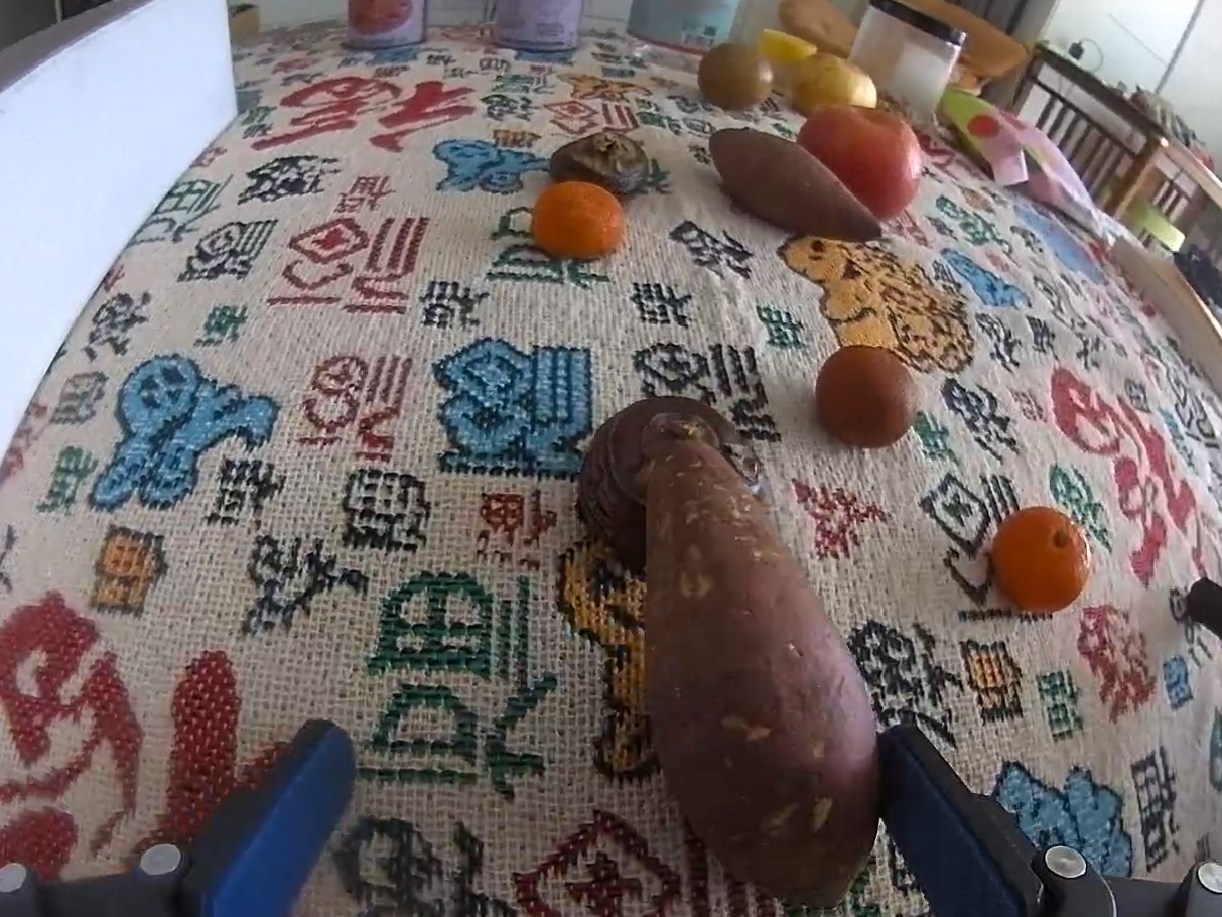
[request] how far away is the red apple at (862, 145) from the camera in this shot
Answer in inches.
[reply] 9.0 inches
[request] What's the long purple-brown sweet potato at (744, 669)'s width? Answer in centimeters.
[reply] 3.4 centimeters
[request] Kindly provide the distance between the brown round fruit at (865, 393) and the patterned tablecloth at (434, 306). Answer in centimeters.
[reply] 13.3 centimeters
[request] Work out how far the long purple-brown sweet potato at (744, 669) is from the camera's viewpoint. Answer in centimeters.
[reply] 9.1 centimeters
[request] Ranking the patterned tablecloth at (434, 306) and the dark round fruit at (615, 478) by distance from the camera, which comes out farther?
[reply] the patterned tablecloth
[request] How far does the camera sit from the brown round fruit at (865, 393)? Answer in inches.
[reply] 6.4 inches
